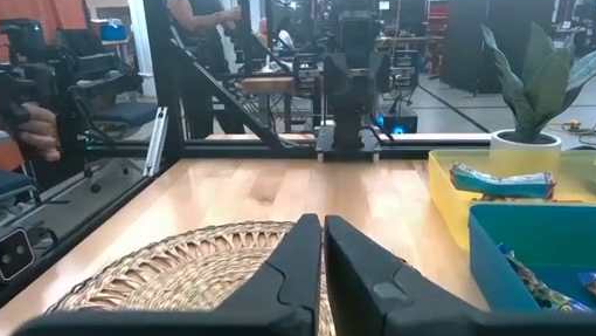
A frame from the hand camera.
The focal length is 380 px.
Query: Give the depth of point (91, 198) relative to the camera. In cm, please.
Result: The camera is 60.3 cm from point (91, 198).
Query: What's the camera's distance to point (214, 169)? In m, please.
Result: Approximately 0.720 m.
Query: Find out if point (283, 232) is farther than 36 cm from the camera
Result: yes
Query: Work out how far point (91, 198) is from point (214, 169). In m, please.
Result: Roughly 0.218 m in a straight line.
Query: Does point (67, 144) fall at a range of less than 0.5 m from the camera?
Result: no
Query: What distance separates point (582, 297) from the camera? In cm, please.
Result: About 35.2 cm.
